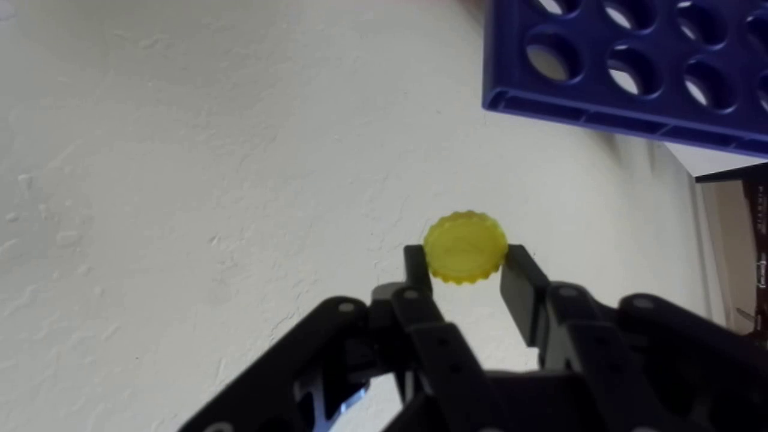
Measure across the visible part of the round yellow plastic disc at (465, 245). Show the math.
Real span ≈ 2.7 cm
Edges: (458, 212), (473, 282)
Span in the image = sqrt((473 - 458)^2 + (282 - 212)^2) = 72 px
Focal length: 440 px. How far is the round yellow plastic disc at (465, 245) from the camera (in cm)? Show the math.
Depth = focal length * real span / span in the image = 440 * 2.7 / 72 = 16.5 cm
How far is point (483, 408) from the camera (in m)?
0.075
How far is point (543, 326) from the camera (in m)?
0.129
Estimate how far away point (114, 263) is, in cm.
19.7
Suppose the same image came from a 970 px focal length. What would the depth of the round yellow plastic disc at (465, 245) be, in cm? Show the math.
Depth = focal length * real span / span in the image = 970 * 2.7 / 72 = 36.4 cm
